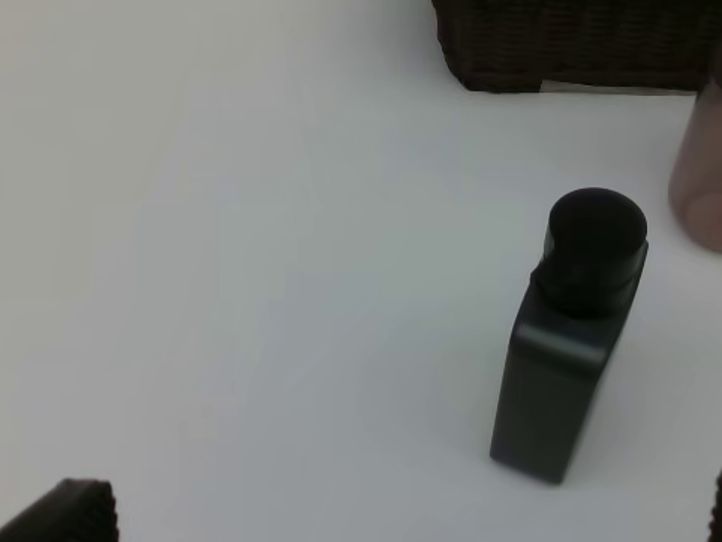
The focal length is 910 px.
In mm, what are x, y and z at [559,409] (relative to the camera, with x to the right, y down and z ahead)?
(70, 49, 320)

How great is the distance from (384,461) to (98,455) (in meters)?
0.121

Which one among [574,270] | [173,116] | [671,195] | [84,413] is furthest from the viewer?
[173,116]

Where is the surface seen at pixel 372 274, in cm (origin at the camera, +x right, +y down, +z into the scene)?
(0.5, 0.2, 44.2)

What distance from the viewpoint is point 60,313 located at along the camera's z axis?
432mm

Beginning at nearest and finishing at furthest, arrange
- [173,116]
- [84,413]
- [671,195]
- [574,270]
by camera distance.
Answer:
[574,270] < [84,413] < [671,195] < [173,116]

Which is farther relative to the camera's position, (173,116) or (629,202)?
(173,116)

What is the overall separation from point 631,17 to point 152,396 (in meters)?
0.296

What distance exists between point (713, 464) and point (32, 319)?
31.1 centimetres

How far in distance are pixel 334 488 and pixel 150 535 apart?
76 millimetres

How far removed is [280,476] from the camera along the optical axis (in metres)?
0.383

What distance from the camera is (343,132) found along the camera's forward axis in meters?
0.496

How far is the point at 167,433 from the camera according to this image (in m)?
0.395

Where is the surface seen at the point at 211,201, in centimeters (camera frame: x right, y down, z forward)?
(-7.6, -3.6, 47.0)

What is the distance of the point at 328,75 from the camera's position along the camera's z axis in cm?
52.2

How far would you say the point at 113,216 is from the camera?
0.465 metres

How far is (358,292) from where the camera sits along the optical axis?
0.436 metres

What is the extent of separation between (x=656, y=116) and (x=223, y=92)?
241mm

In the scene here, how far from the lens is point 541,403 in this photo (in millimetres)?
321

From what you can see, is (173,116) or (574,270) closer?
(574,270)

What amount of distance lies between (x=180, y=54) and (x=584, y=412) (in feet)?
1.091

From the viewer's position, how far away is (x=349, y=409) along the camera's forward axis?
0.400 metres

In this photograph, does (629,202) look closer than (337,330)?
Yes
